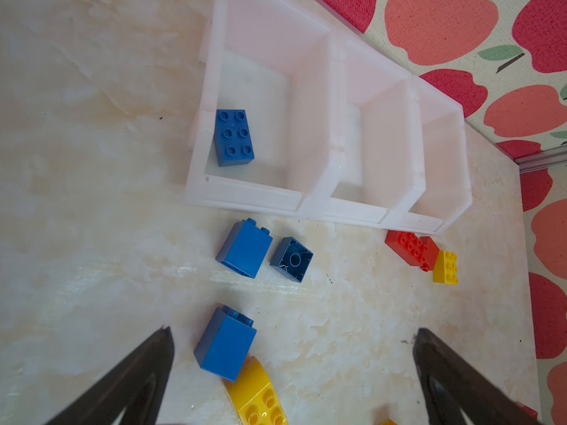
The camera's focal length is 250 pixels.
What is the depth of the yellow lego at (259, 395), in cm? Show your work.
Physical size ≈ 3.1 cm
Edge pixels: (235, 407), (273, 389)
Size in pixels = √((273 - 235)² + (407 - 389)²) = 42 px
Distance from the camera = focal length · physical size / size in pixels = 250 · 3.1 / 42 = 18.5 cm
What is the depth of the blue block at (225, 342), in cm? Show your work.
Physical size ≈ 4.0 cm
Edge pixels: (204, 332), (247, 353)
Size in pixels = √((247 - 204)² + (353 - 332)²) = 48 px
Distance from the camera = focal length · physical size / size in pixels = 250 · 4.0 / 48 = 20.8 cm
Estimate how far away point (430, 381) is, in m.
0.08
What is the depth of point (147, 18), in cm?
23.5
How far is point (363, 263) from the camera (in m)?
0.32
